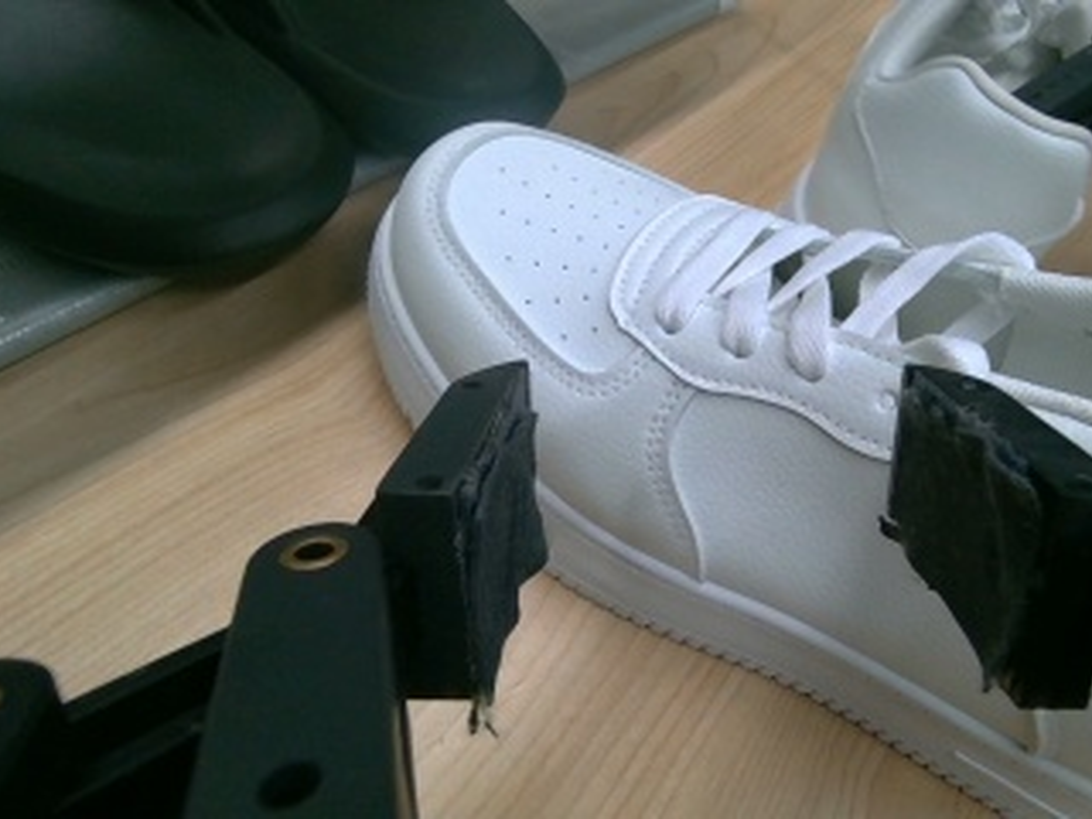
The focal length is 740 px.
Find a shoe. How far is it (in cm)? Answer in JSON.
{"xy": [557, 264], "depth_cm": 17.7}
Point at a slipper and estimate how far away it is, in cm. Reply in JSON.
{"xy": [121, 134], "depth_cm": 19.2}
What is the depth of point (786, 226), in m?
0.181
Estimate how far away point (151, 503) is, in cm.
17.9
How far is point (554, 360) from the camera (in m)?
0.169
